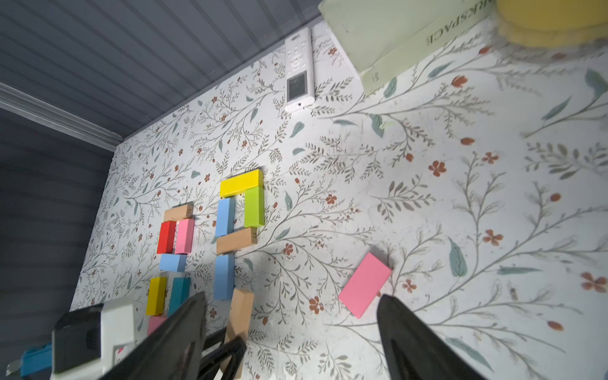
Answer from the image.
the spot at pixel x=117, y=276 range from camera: 0.51 m
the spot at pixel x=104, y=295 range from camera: 0.52 m
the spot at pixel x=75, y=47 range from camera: 0.48 m
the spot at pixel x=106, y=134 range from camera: 0.76 m
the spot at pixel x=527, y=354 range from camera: 0.17 m
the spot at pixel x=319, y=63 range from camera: 0.38 m
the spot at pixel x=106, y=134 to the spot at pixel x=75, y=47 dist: 0.34 m
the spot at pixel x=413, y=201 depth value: 0.24 m
